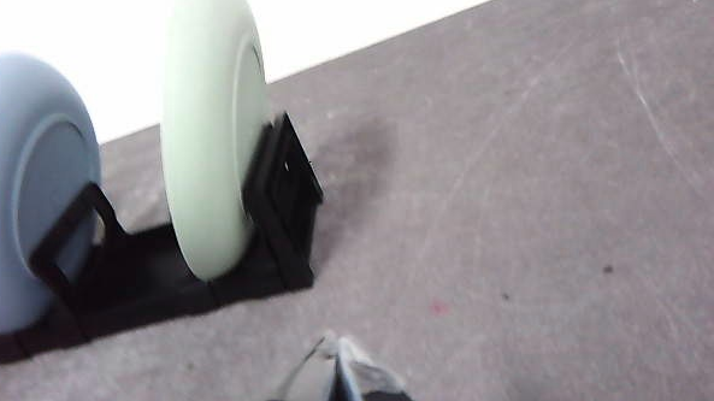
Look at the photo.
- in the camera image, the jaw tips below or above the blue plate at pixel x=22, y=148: Below.
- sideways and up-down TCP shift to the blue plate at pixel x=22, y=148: Left by 197 millimetres / up by 6 millimetres.
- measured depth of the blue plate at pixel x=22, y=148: 341 millimetres.
